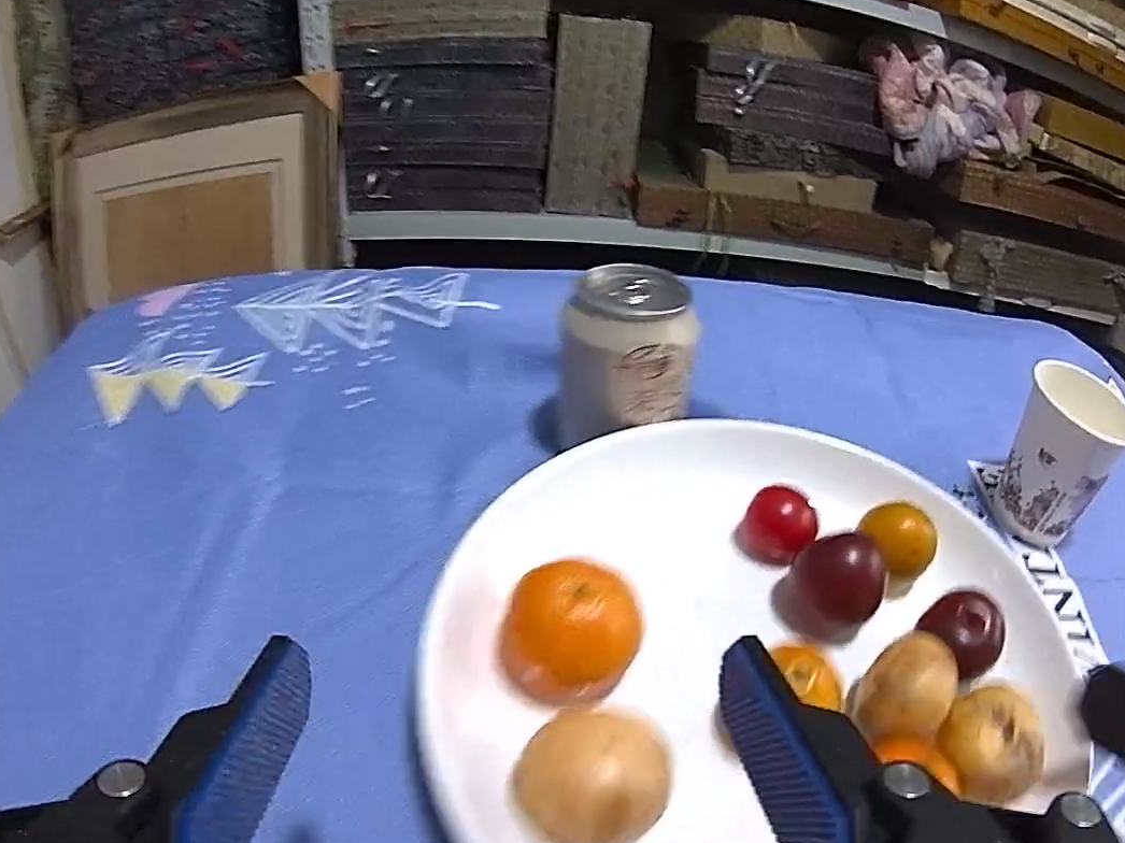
Q1. Which side of the frame should the arm head for if it wants to touch the red tomato at column 777, row 529: right or left?
A1. Right.

Q2. The large orange fruit at column 573, row 622 is not as close as the red tomato at column 777, row 529 to which side edge of the photo, left or right?
A2. Right.

